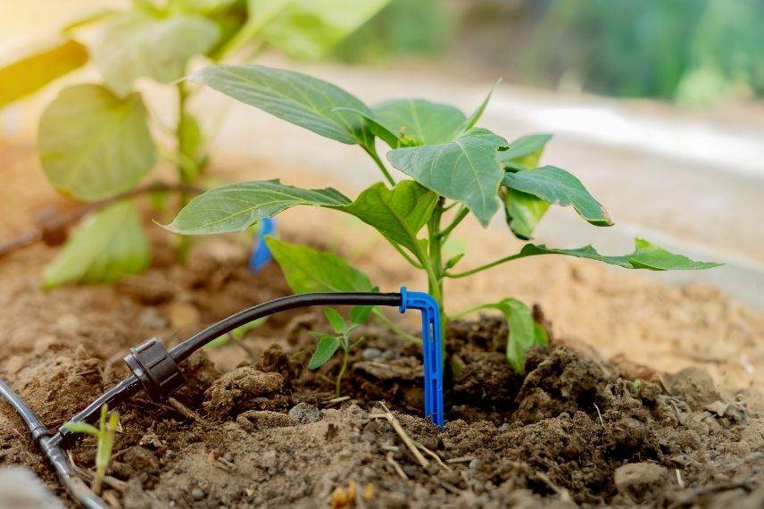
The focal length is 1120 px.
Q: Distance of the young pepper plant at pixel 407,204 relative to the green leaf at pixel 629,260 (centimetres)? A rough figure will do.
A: About 10 cm.
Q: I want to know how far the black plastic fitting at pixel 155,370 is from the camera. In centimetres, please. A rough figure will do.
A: About 49 cm.
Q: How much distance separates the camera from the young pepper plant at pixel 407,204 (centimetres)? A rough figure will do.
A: About 49 cm.
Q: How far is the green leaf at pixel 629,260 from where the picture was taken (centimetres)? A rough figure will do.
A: About 50 cm.
